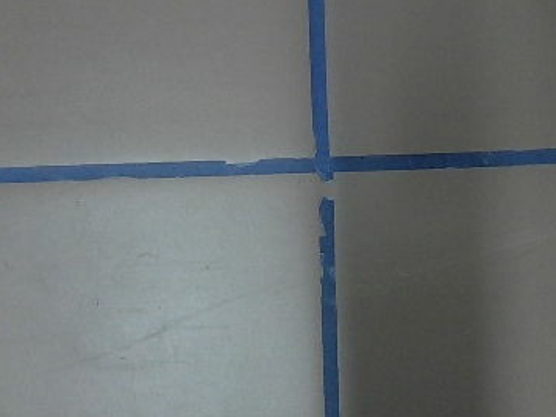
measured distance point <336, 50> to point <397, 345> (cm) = 19.8
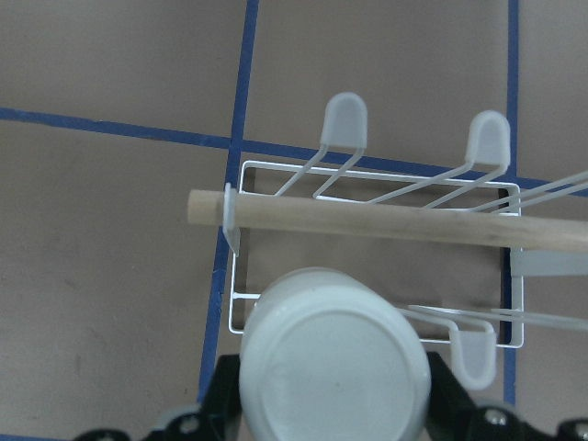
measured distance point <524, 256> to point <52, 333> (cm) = 36.2
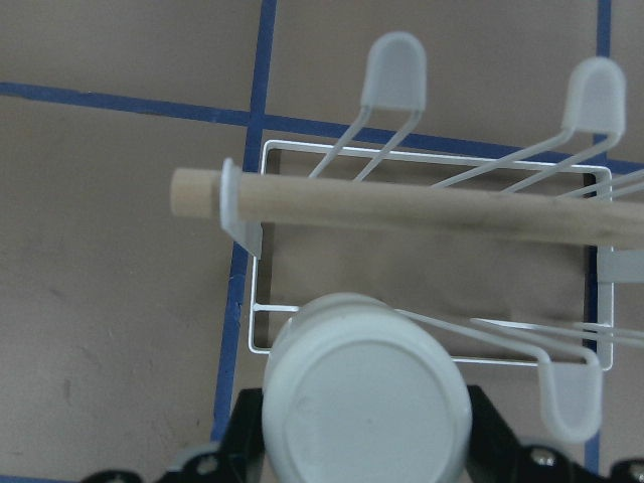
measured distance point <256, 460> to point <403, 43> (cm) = 13.4
